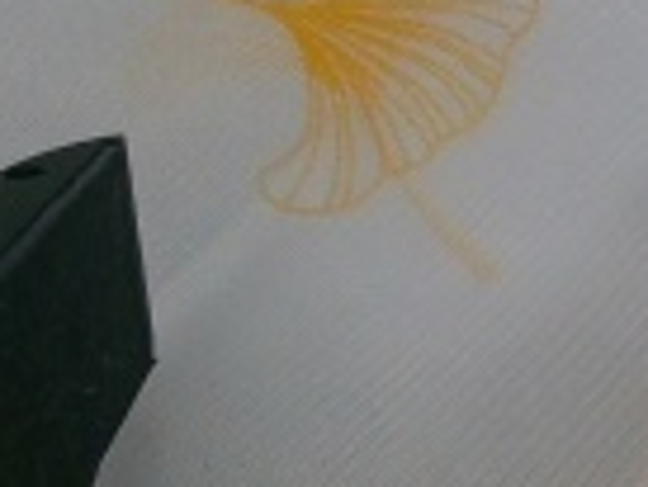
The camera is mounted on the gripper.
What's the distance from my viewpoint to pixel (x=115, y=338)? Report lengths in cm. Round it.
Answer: Approximately 9 centimeters
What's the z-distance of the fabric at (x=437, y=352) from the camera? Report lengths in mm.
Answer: Approximately 118 millimeters
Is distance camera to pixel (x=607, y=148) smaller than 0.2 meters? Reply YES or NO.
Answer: YES
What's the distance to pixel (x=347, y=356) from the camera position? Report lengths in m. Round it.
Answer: Approximately 0.12 meters
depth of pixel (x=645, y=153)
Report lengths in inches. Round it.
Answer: Approximately 5 inches
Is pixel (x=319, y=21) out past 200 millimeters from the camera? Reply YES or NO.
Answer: NO
